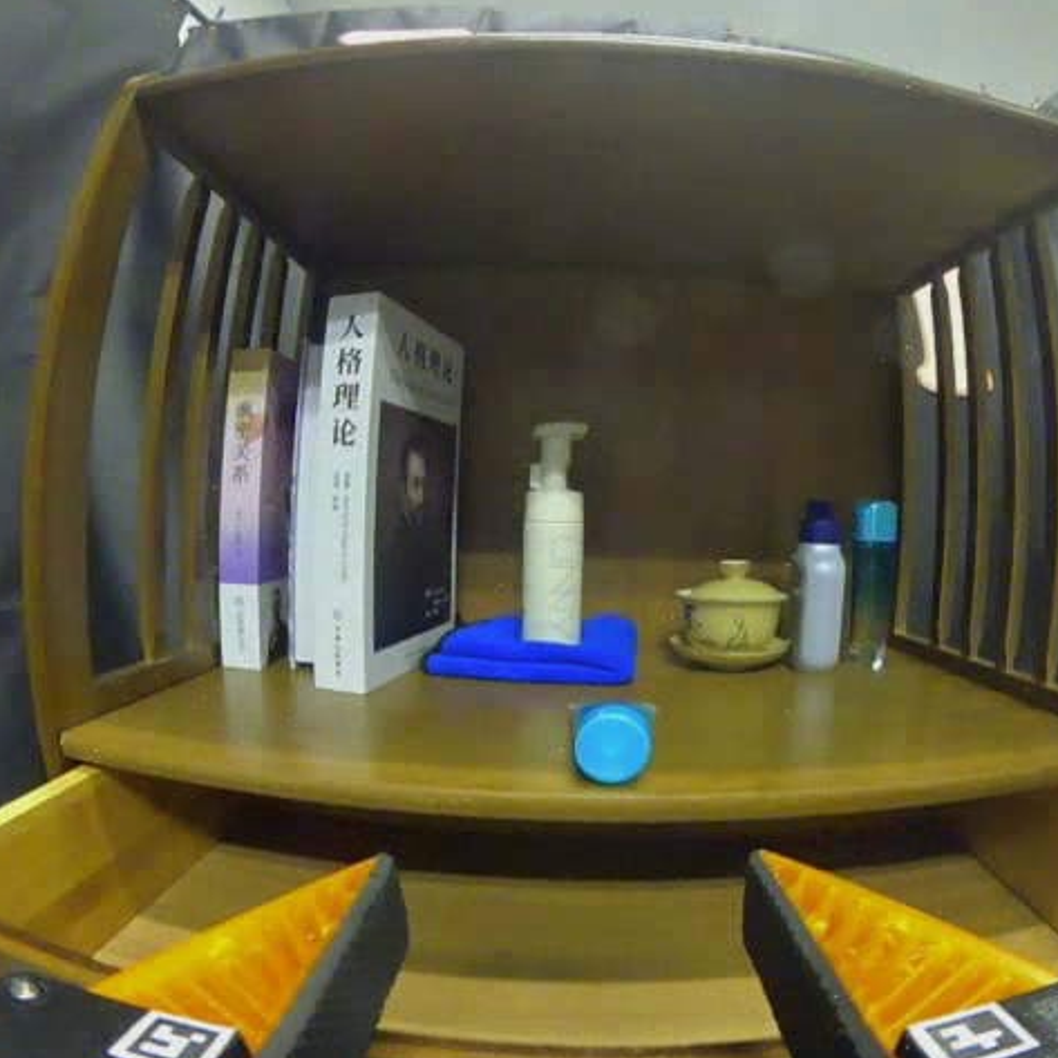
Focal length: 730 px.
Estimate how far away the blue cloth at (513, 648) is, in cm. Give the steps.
Real size ≈ 13.4 cm
Endpoints: (439, 648), (636, 648)
Size in the image = 636 − 439 = 197 px
Depth = focal length × real size / size in the image = 730 × 13.4 / 197 = 49.7 cm
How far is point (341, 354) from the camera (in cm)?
42.0
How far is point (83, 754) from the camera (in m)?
0.276
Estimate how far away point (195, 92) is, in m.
0.279
